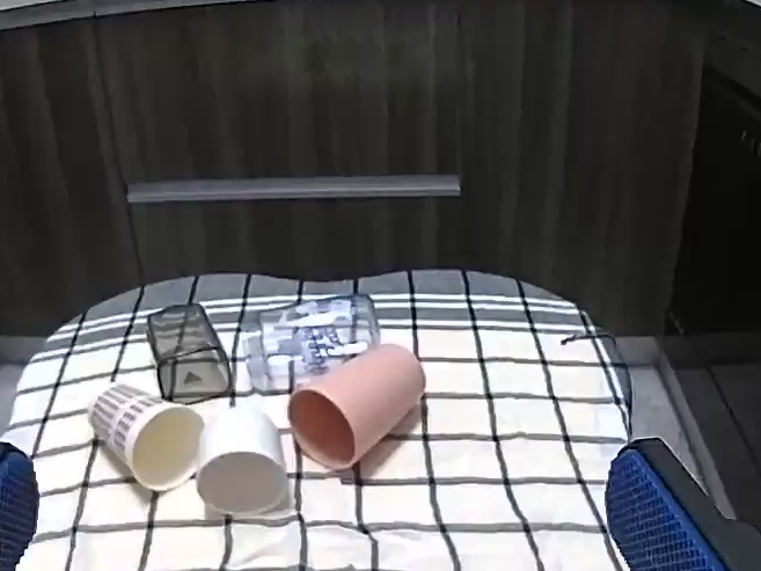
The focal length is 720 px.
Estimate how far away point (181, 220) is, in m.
1.27
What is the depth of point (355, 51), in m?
1.10
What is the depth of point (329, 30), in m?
1.08
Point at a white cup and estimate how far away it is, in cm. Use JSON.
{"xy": [242, 451], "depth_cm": 49.4}
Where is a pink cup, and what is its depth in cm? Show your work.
Pixel: (358, 403)
Endpoints: (339, 367), (380, 441)
Size in the image = √((380 - 339)² + (441 - 367)²) = 85 px
Real size ≈ 6.7 cm
Distance = focal length · real size / size in the image = 720 · 6.7 / 85 = 56.8 cm
